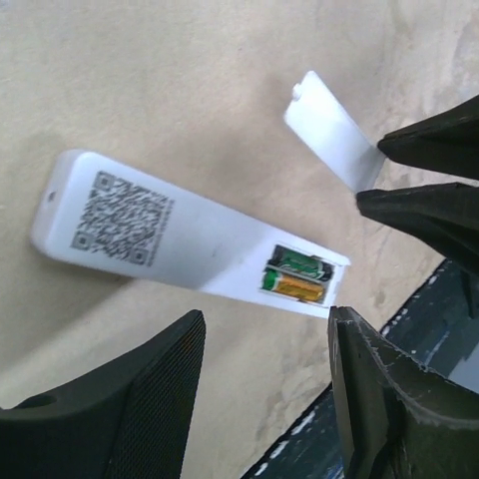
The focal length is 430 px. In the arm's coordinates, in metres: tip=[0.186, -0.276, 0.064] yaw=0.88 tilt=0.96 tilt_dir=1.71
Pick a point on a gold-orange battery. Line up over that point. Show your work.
Gold-orange battery: pixel (280, 283)
Going straight down, the gripper lands at: (214, 291)
Error right in the picture ≈ 0.038 m
Error up in the picture ≈ -0.005 m
Picture right, in the arm's axes = (cos(yaw), sin(yaw)) = (cos(0.88), sin(0.88)) = (0.637, 0.771)
Picture up, in the arm's axes = (-sin(yaw), cos(yaw)) = (-0.771, 0.637)
Move = error right × picture right + error up × picture up = 0.038 × (0.637, 0.771) + (-0.005) × (-0.771, 0.637) = (0.028, 0.026) m
Target = tip + move = (0.186, -0.276) + (0.028, 0.026) = (0.214, -0.250) m
Length of the move = √(0.028² + 0.026²) = 0.038 m
Lined up already (within 0.02 m)? 0.038 ≥ 0.02, so no
